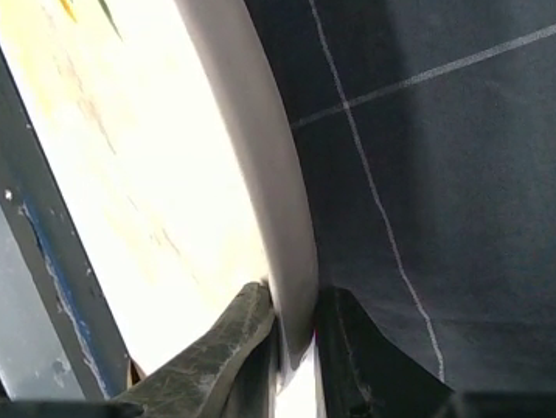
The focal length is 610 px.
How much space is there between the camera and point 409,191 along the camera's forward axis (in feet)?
0.472

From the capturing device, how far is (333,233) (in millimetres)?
172

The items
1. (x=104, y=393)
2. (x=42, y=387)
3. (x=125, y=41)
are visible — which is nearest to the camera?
(x=125, y=41)

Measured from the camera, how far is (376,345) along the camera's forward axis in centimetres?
9.7

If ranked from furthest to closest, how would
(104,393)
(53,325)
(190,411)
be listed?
(53,325) → (104,393) → (190,411)

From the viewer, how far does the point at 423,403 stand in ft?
0.239

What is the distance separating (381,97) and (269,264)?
48mm

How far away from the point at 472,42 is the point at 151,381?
3.37 inches

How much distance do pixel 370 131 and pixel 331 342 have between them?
0.062m

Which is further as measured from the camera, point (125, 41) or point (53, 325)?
point (53, 325)

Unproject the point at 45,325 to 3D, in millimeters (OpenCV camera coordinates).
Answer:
(-186, 94, 496)

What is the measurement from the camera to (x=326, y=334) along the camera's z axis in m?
0.107

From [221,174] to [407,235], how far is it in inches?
1.98

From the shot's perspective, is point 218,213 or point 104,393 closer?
point 218,213

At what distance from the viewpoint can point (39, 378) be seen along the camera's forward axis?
605 millimetres

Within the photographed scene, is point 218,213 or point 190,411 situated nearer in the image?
point 190,411

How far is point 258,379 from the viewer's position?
0.316 ft

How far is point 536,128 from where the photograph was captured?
0.371 ft

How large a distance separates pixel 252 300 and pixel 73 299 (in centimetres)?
32.1

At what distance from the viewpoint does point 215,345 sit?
0.098 metres

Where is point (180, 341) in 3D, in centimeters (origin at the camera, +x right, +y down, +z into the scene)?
(-4.4, 6.1, 28.3)

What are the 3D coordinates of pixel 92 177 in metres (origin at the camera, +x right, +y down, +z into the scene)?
(-0.088, -0.015, 0.294)

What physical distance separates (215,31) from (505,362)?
0.318 feet
